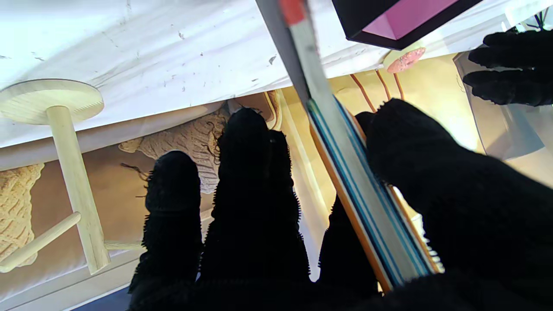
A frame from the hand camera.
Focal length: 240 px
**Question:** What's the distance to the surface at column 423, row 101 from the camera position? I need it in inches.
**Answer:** 28.5

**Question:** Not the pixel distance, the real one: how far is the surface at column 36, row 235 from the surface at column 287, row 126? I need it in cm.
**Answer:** 52.4

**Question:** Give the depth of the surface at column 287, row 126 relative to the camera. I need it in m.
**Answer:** 0.577

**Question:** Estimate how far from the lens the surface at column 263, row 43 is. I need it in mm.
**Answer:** 307

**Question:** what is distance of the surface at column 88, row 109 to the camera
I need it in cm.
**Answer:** 28.1

